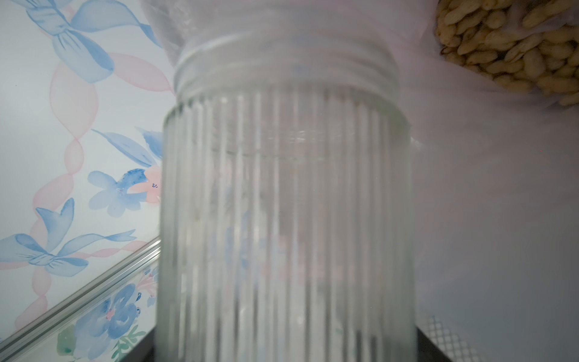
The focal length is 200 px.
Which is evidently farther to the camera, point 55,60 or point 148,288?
point 148,288

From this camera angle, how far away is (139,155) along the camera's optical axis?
1.305 feet

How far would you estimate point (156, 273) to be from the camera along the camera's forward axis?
0.500 metres

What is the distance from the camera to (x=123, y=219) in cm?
45.1

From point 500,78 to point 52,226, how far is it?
70.5 cm

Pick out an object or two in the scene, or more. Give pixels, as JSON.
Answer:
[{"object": "ribbed clear glass jar", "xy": [282, 204]}]

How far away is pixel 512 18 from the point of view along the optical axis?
181 mm

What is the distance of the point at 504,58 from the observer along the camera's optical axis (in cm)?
20.2

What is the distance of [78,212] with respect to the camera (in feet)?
1.289

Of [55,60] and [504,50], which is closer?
[504,50]

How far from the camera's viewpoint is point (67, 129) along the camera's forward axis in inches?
12.54

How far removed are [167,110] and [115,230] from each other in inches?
11.33

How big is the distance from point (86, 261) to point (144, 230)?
0.407 feet

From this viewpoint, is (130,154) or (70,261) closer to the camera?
(130,154)

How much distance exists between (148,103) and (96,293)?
0.446m

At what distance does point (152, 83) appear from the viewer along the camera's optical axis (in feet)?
1.139

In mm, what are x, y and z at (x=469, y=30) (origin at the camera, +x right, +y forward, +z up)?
(186, 205, 146)

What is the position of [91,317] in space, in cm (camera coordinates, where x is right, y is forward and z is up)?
(-44.2, 46.0, -28.3)
